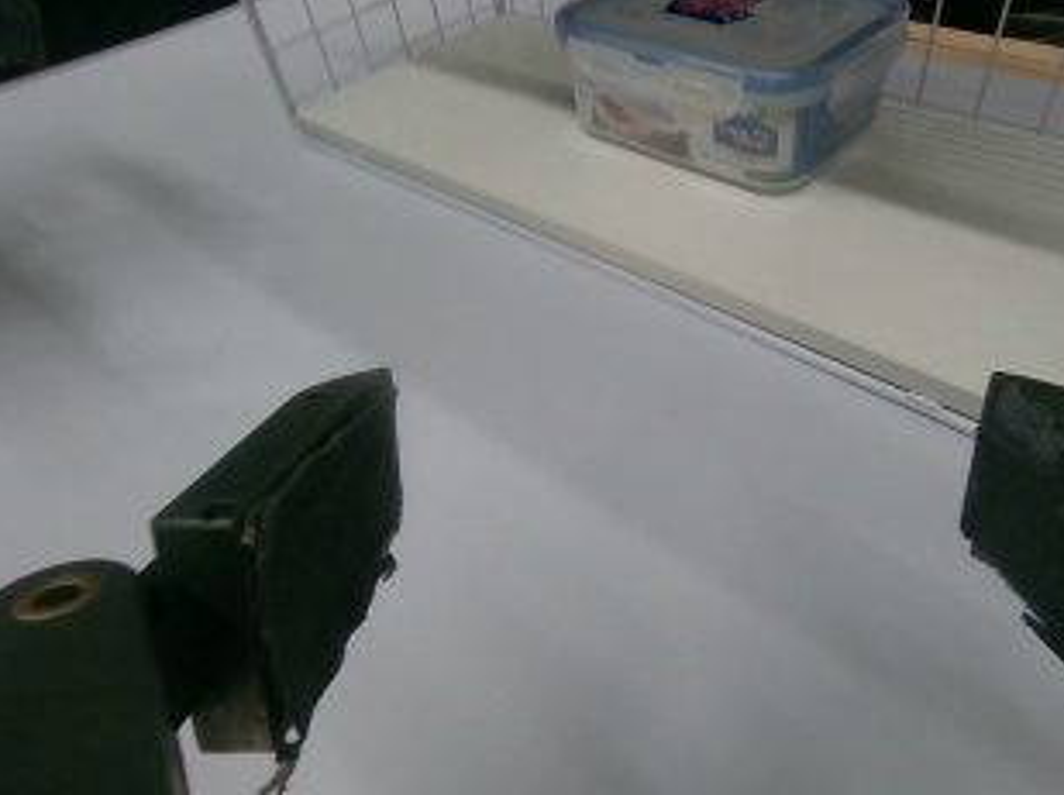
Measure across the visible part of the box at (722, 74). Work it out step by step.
True size ≈ 12.2 cm
Opposite edges: (568, 51), (874, 98)
Apparent size = √((874 − 568)² + (98 − 51)²) = 310 px
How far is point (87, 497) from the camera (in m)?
0.228
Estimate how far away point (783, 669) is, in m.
0.174
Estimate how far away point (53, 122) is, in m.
0.435
